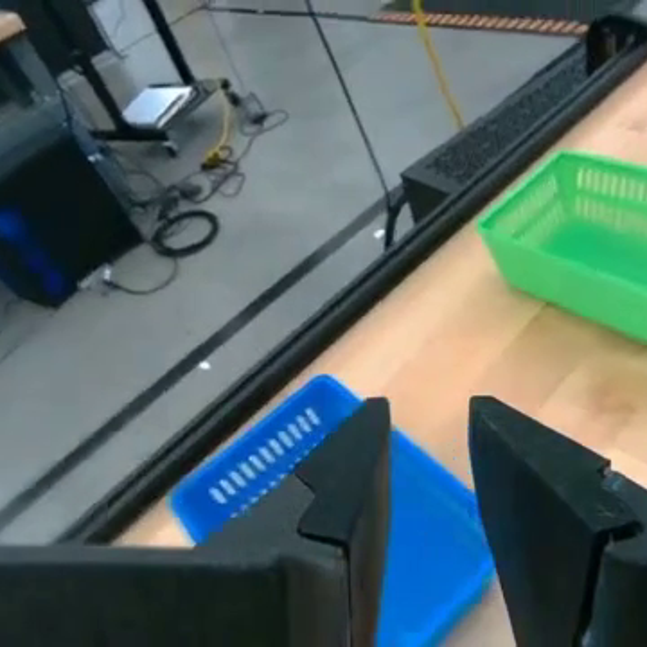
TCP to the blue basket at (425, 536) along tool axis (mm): 164
